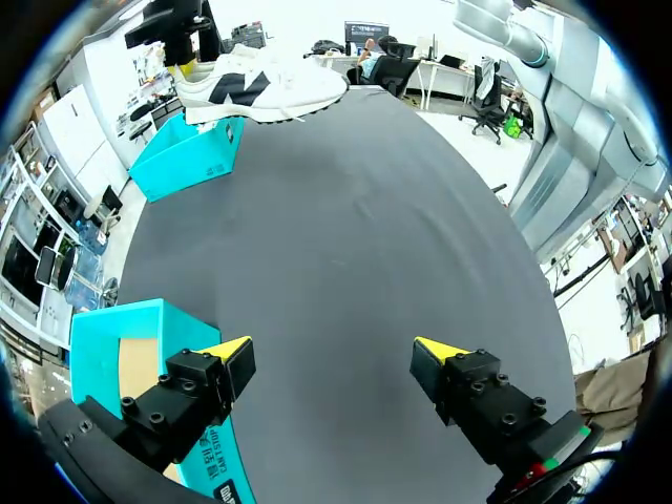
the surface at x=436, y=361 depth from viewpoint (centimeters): 7.8
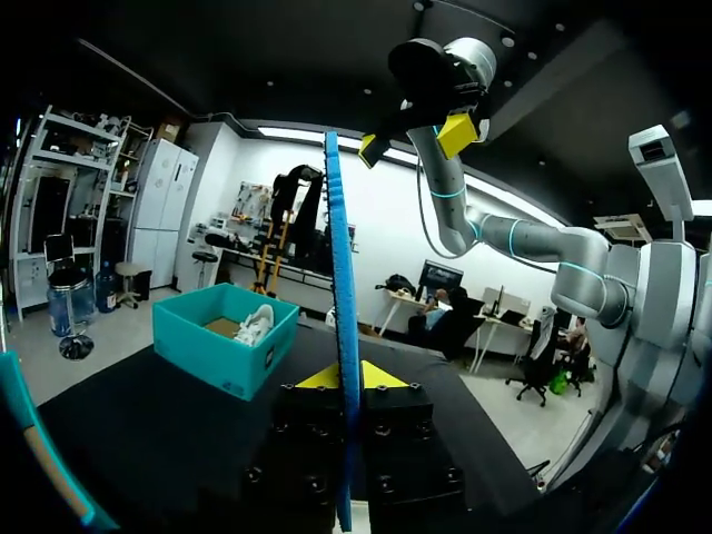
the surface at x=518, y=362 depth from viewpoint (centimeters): 315.7
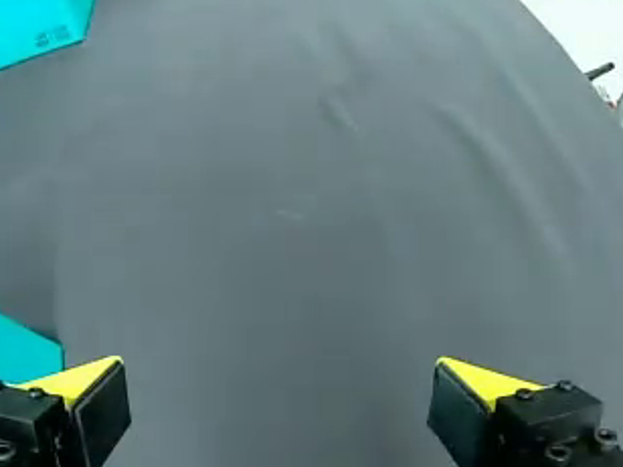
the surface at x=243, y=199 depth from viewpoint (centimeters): 37.0
